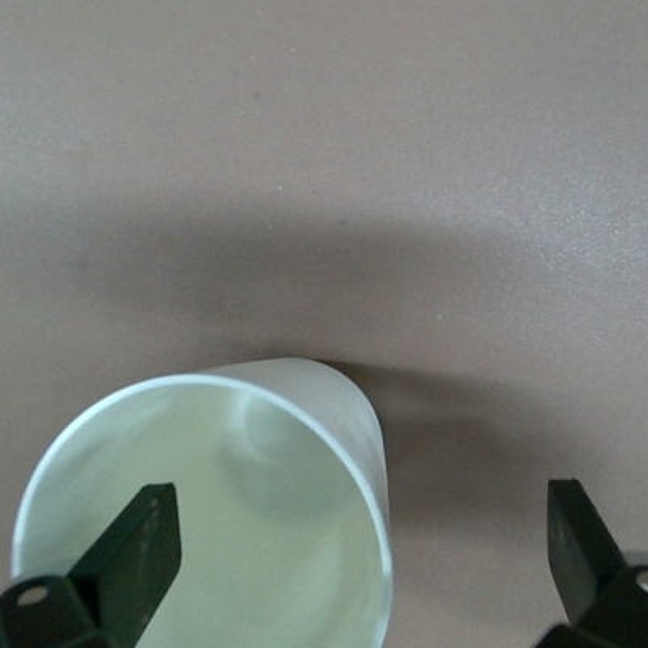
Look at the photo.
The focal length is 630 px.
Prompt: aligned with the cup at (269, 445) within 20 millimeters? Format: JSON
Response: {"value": false}

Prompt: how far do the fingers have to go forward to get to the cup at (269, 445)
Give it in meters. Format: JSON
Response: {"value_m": 0.036}

